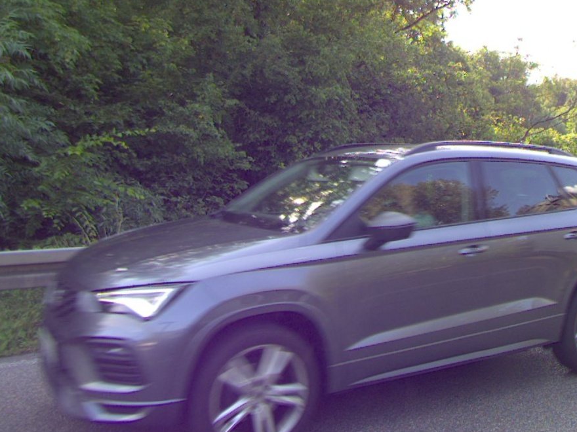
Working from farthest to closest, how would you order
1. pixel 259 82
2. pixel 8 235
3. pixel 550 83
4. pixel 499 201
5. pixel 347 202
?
1. pixel 550 83
2. pixel 259 82
3. pixel 8 235
4. pixel 347 202
5. pixel 499 201

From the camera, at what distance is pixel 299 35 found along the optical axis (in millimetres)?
14371

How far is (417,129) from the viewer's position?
15891mm

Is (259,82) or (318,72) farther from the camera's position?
(259,82)

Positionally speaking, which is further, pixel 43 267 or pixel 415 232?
pixel 43 267

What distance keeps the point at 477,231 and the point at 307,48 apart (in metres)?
11.7

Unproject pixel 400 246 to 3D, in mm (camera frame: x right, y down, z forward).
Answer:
(667, 172, 3776)

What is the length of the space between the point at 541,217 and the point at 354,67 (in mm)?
15562

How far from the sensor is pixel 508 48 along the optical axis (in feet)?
80.5

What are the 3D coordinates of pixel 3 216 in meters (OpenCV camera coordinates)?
(-3.47, -0.01, 8.48)

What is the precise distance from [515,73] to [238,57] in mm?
14606

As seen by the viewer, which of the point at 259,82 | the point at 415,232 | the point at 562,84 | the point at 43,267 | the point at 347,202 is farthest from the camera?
the point at 562,84

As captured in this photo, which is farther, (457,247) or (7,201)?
(7,201)

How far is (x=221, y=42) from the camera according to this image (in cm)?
1484

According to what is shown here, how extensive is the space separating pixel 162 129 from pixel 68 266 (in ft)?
20.7

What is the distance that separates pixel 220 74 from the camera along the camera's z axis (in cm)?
1460

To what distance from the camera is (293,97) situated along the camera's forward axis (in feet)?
49.5

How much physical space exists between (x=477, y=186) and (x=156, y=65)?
10.9 metres

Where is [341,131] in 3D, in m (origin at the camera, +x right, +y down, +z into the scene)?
(1.20, -1.81, 14.24)

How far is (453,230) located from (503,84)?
75.3 ft

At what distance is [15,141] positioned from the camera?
8.76m

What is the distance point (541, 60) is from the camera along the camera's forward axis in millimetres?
23097

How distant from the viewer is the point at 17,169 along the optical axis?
951cm
